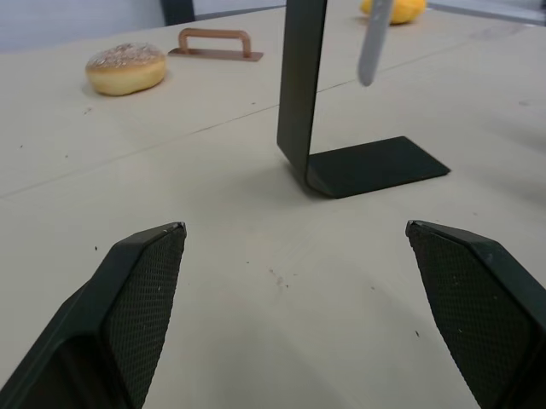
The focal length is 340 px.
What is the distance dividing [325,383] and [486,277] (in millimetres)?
86

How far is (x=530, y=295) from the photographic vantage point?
0.198ft

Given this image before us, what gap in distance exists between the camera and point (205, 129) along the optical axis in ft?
0.971

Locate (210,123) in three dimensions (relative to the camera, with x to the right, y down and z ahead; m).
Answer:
(-0.056, -0.072, 0.305)

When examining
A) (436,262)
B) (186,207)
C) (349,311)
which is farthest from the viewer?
(186,207)

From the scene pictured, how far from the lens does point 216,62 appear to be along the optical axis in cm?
44.4

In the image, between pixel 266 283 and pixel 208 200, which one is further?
pixel 208 200

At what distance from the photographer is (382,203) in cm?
21.6

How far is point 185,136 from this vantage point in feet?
0.941

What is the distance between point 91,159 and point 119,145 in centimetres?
2.7

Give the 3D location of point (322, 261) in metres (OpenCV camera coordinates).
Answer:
(0.027, 0.030, 0.179)

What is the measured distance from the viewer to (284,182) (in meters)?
0.234

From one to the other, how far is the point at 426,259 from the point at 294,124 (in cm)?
12.8

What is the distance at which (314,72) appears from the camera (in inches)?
6.45

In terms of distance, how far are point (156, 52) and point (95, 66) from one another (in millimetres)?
69

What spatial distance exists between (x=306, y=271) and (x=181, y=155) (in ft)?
0.476

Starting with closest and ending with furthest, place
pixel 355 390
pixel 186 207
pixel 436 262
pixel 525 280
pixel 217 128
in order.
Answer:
pixel 525 280
pixel 436 262
pixel 355 390
pixel 186 207
pixel 217 128

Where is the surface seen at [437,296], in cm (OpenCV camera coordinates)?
(4.2, 2.4, 8.6)

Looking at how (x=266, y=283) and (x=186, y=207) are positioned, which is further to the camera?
(x=186, y=207)

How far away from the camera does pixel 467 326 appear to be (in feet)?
0.240

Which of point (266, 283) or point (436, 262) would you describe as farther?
point (266, 283)

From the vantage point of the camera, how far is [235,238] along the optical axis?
192mm

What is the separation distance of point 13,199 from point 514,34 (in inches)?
28.67
